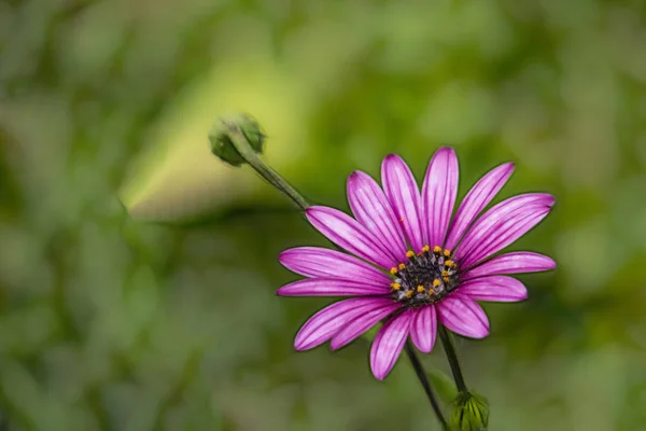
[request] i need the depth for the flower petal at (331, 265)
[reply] 25.9 cm
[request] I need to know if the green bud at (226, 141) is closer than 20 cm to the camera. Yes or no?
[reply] no
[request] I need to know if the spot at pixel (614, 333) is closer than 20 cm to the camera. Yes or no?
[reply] no
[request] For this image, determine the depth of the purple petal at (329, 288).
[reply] 25.0 cm
